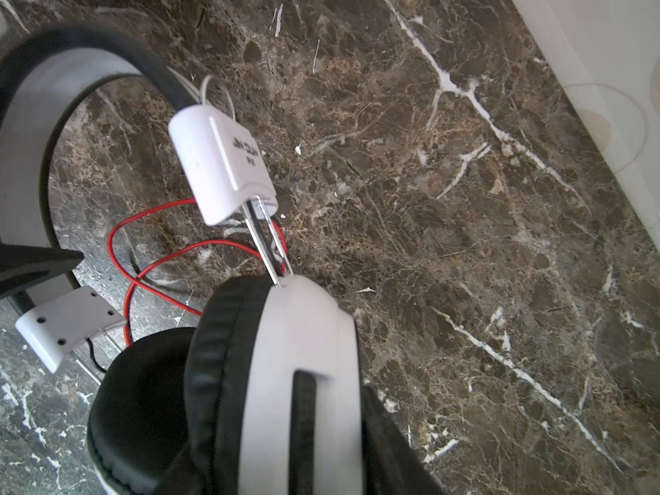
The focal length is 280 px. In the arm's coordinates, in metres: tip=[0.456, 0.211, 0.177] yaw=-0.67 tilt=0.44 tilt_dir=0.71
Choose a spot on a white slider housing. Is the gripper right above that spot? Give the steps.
White slider housing: at (217, 163)
Going straight down, the gripper lands at: (293, 403)
Gap right in the image ≈ -0.023 m
Gap up in the image ≈ 0.072 m
Image right, in the arm's axes = (cos(yaw), sin(yaw)) = (cos(-0.67), sin(-0.67)) = (0.784, -0.621)
Image up, in the arm's axes = (-sin(yaw), cos(yaw)) = (0.621, 0.784)
Move = gap right × image right + gap up × image up = -0.023 × (0.784, -0.621) + 0.072 × (0.621, 0.784) = (0.027, 0.071) m
New position = tip + move = (0.456, 0.211) + (0.027, 0.071) = (0.483, 0.282) m
Distance to move = √(0.027² + 0.071²) = 0.076 m
Lined up (within 0.02 m)? 0.076 ≥ 0.02, so no
